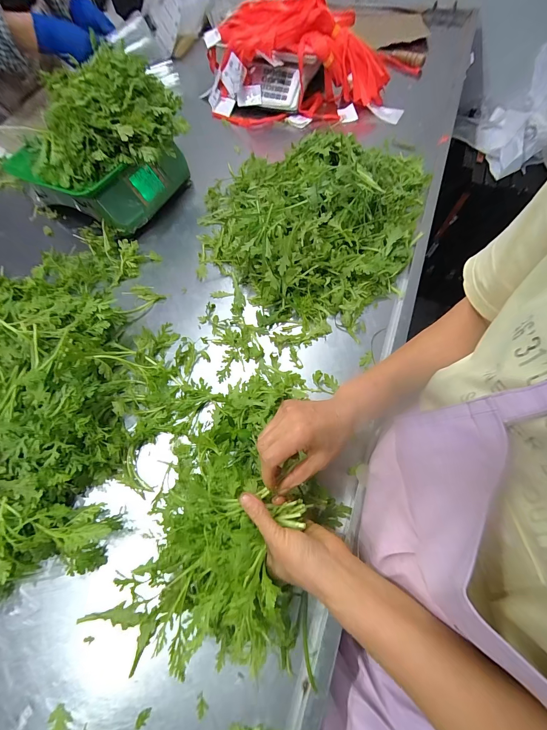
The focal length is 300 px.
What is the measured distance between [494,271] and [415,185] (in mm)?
443

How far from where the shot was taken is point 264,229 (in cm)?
50.8

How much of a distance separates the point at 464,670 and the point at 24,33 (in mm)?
1173

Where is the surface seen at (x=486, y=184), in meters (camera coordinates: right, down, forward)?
(0.681, -0.577, 0.968)

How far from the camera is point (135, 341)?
50.3cm

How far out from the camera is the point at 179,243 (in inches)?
24.31

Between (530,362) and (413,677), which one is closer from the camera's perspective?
(530,362)

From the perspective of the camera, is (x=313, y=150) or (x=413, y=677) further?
(x=313, y=150)

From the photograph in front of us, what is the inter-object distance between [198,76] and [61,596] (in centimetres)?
110.5

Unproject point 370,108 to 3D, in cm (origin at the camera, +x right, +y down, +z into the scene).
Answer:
(23.7, -62.9, 74.7)

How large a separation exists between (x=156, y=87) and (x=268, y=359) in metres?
0.540

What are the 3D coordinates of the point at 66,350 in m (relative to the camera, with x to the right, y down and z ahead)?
(-0.284, -0.019, 0.419)

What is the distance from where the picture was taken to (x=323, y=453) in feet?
1.044

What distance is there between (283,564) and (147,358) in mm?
352

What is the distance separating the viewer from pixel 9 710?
32.2cm

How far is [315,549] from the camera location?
0.278 m

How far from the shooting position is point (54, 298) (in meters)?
0.485

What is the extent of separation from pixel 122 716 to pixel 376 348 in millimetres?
533

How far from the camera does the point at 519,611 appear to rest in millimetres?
170

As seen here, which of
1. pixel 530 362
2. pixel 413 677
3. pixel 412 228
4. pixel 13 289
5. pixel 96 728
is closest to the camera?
pixel 530 362

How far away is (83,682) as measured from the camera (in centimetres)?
33.0

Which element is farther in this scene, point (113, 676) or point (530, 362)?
point (113, 676)

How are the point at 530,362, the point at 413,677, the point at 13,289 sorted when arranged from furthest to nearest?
the point at 13,289, the point at 413,677, the point at 530,362
